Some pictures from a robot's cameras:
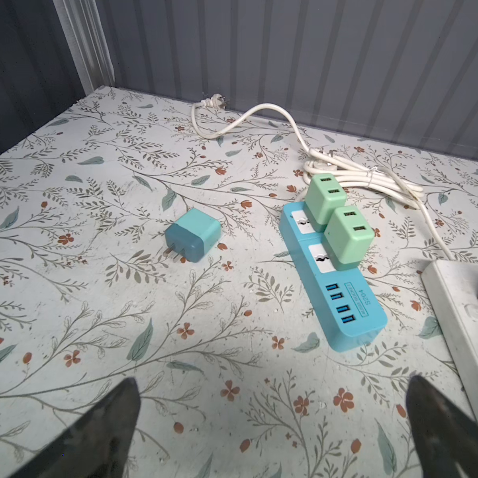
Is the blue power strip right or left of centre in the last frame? right
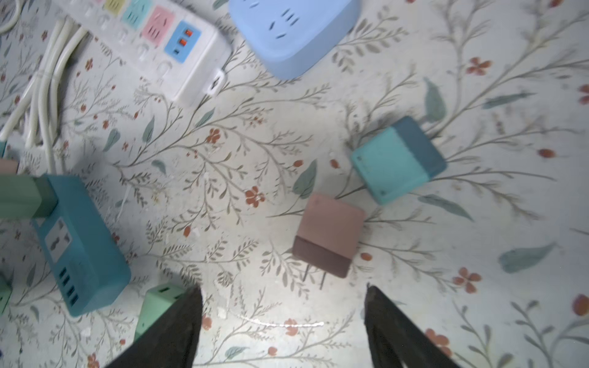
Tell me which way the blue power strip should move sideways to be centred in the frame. right
